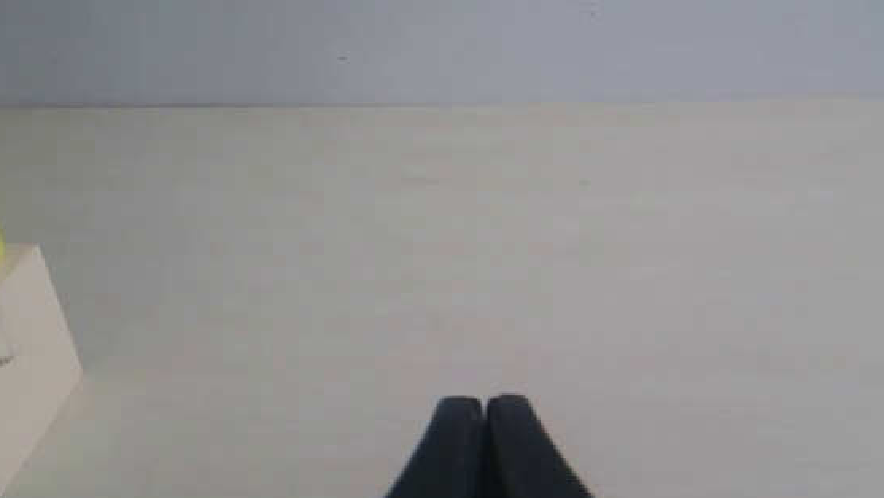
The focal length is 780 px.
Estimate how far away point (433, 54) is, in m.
0.66
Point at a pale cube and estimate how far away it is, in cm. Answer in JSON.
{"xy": [16, 371], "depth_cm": 33.8}
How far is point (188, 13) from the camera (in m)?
0.64
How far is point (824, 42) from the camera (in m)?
0.65
